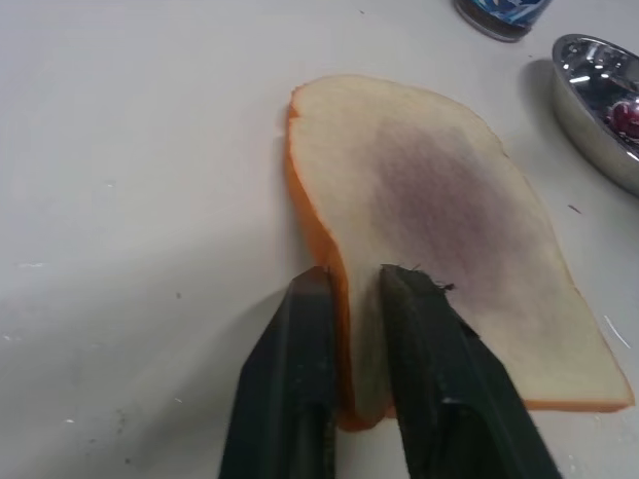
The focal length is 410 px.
Operator: Let me know the depth of the surface at (563, 367). I need it in inches. Number only.
Robot: 4.7
Operator: Give me the range from the camera to the surface at (113, 419). I need it in inches. Number only.
Robot: 3.4
Operator: Find the distance between the surface at (389, 314) and the camera. I need it in inches. Number only.
Robot: 3.4
Operator: Depth of the surface at (199, 235) from the viewer? I need it in inches. Number only.
Robot: 4.6
Operator: How far does the camera sit from the surface at (90, 380)? I need it in inches. Number only.
Robot: 3.5
